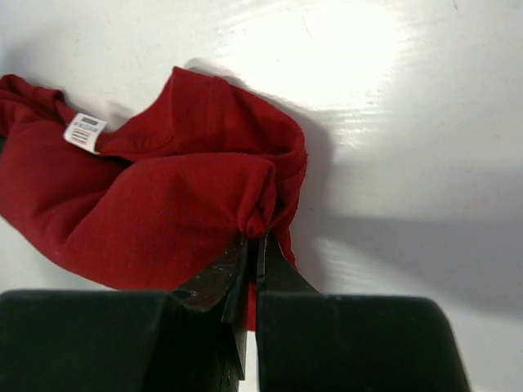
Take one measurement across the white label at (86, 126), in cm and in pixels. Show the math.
True span ~ 2.1 cm
Edge pixels: (79, 147), (91, 116)
Apparent span = sqrt((91 - 79)**2 + (147 - 116)**2) = 33 px
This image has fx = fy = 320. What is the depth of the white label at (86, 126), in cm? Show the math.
Distance from the camera = focal length * true span / apparent span = 320 * 2.1 / 33 = 20.4 cm
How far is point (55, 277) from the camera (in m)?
0.358
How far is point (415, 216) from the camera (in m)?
0.130
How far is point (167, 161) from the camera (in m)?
0.141
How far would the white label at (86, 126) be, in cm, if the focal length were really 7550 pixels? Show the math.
Distance from the camera = focal length * true span / apparent span = 7550 * 2.1 / 33 = 480.5 cm
